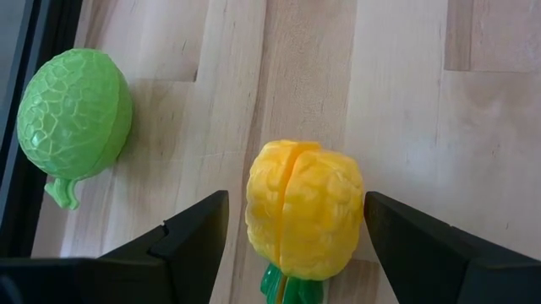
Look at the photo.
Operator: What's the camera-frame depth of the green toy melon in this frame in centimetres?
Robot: About 12.7 cm
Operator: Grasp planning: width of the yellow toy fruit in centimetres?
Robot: About 4.6 cm
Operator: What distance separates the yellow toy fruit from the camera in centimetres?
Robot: About 9.8 cm
